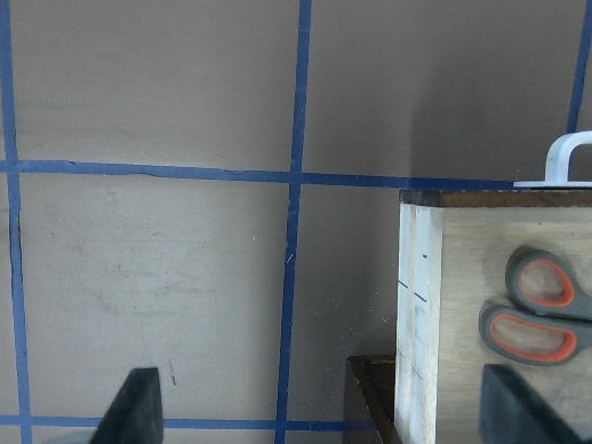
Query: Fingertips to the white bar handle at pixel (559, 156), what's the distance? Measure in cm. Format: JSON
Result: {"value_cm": 23.8}
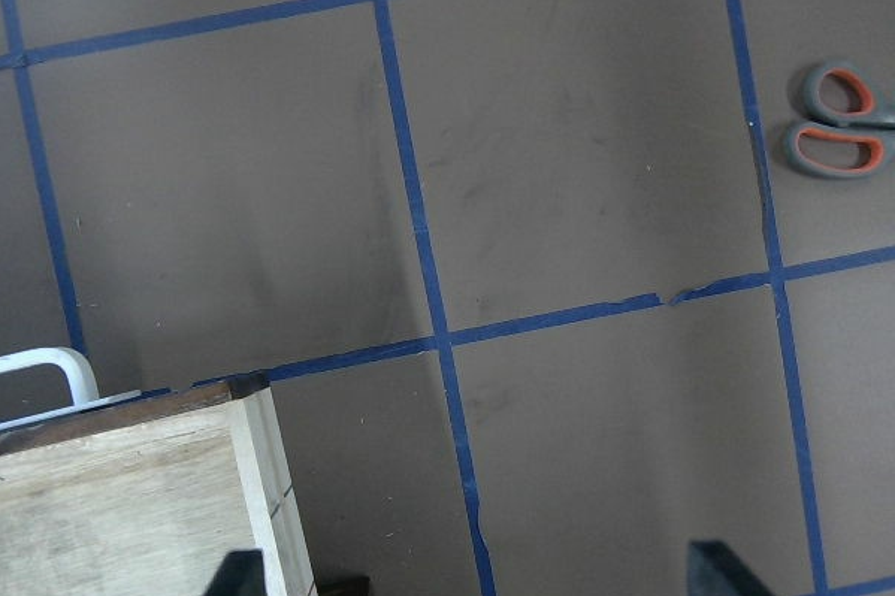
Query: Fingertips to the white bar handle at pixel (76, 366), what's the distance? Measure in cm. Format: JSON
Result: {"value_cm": 24.6}
